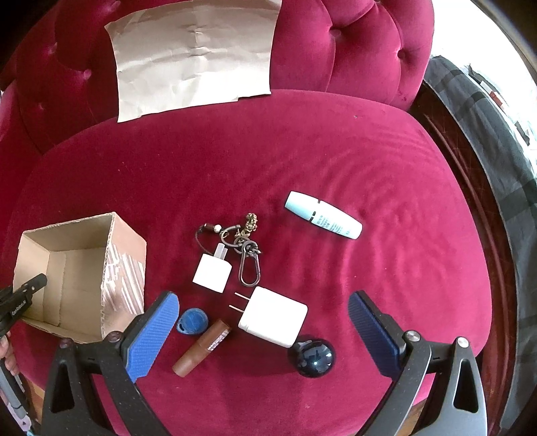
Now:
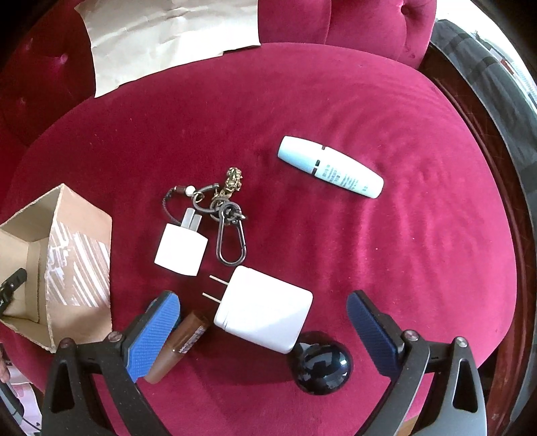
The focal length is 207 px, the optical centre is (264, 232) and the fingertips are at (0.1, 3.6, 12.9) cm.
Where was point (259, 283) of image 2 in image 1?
[272, 299]
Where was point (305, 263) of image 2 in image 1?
[303, 286]
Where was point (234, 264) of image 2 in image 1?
[251, 285]
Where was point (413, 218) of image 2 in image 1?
[387, 253]
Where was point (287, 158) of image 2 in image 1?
[291, 208]
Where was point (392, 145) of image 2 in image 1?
[375, 194]
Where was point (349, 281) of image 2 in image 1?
[334, 300]
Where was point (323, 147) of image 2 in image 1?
[319, 201]
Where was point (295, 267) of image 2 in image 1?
[296, 288]
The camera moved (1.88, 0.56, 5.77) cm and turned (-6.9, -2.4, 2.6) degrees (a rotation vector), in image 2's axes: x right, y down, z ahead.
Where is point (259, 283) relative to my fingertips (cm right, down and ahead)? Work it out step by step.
Same point in image 1: (272, 299)
Lens distortion: small
With the camera's turn undone = (272, 299) rotated by (6.9, 2.4, -2.6) degrees = (283, 272)
Parallax in x = 283 - 259 = 24 px
Pixels from centre = 283 - 264 = 19 px
Depth = (focal length * move right - pixels from centre * move ahead) / parallax = (207 * 1.88 - 19 * 5.77) / 24 = (389.16 - 109.63) / 24 = 279.53 / 24 = 11.6 cm
Right of the camera = (x - centre x) * depth / focal length = (259 - 264) * 11.6 / 207 = -0.3 cm
Down from the camera = (y - centre y) * depth / focal length = (283 - 232) * 11.6 / 207 = 2.9 cm
From the fingertips = (right, down, depth) - fingertips = (-0.3, 2.9, 11.6) - (0.1, 3.6, 12.9) = (-0.4, -0.7, -1.3) cm
If I closed now, would that point be between the fingertips? maybe
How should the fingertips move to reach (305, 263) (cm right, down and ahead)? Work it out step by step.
Same point in image 1: (303, 286)
Lens distortion: small
With the camera's turn undone = (303, 286) rotated by (6.9, 2.4, -2.6) degrees = (313, 258)
Parallax in x = 313 - 305 = 8 px, too small to triangulate
Depth ≈ 14.8 cm
Right of the camera = (x - centre x) * depth / focal length = (305 - 264) * 14.8 / 207 = 2.9 cm
Down from the camera = (y - centre y) * depth / focal length = (263 - 232) * 14.8 / 207 = 2.2 cm
From the fingertips = (right, down, depth) - fingertips = (2.9, 2.2, 14.8) - (0.1, 3.6, 12.9) = (2.8, -1.4, 1.9) cm
If I closed now, would that point be between the fingertips? no
